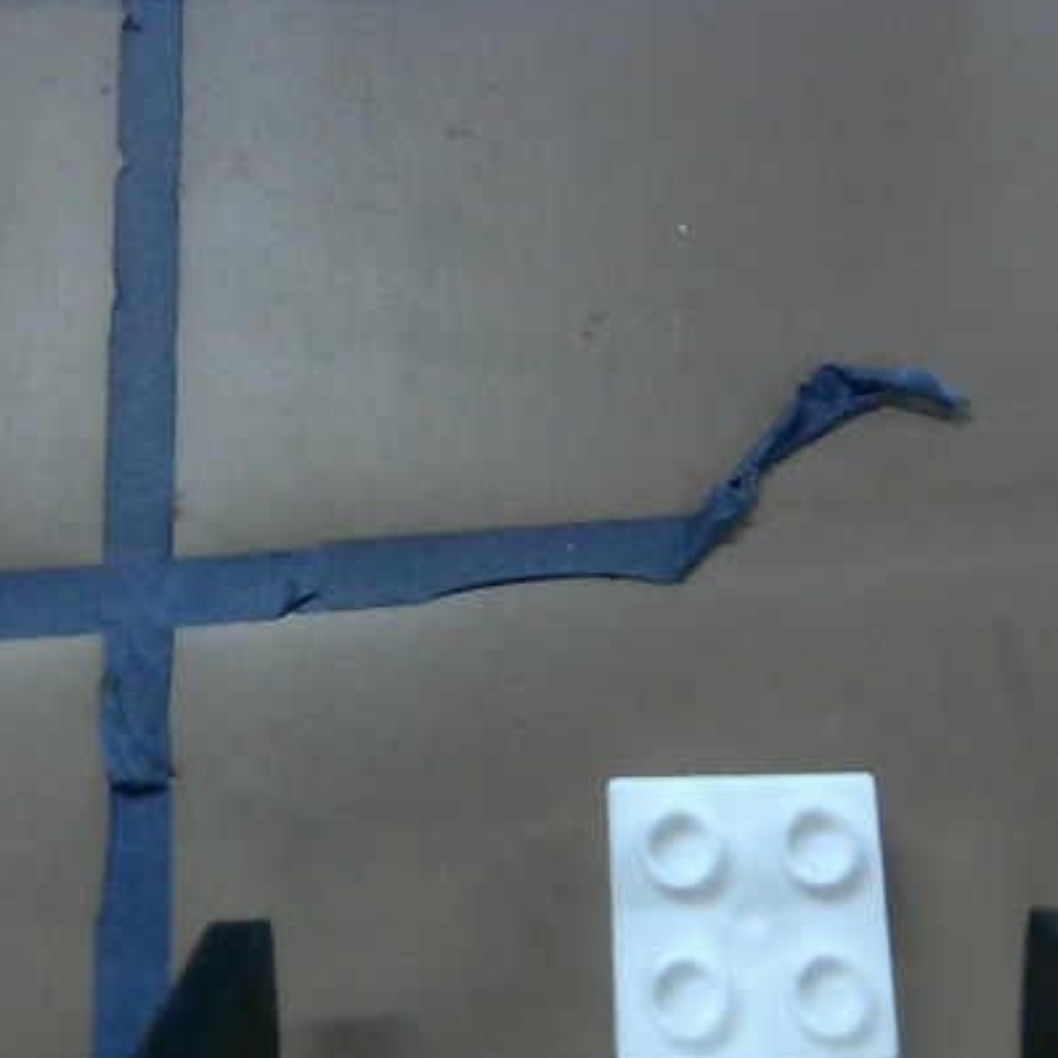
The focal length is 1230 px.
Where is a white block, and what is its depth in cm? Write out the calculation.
Position in the image: (749, 905)
Endpoints: (615, 925), (885, 916)
Span in the image = sqrt((885 - 615)^2 + (925 - 916)^2) = 270 px
Actual span: about 3.2 cm
Distance from the camera = focal length * actual span / span in the image = 1230 * 3.2 / 270 = 14.6 cm
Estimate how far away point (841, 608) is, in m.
0.172
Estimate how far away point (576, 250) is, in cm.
18.9
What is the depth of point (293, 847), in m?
0.165
